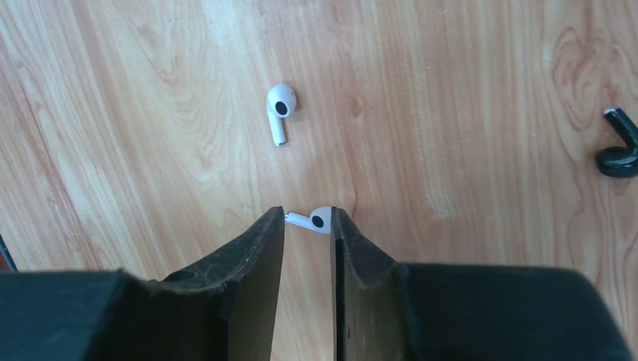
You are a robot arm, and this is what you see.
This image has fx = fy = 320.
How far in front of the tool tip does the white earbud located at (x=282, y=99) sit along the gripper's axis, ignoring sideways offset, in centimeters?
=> Roughly 4.6 cm
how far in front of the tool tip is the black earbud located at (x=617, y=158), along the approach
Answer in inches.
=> Roughly 0.7 in
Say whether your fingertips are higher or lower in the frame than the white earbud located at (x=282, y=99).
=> Lower
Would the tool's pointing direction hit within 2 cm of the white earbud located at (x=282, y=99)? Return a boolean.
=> False
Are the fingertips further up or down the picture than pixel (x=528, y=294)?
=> Up
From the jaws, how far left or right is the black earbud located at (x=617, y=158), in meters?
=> 0.141 m to the right
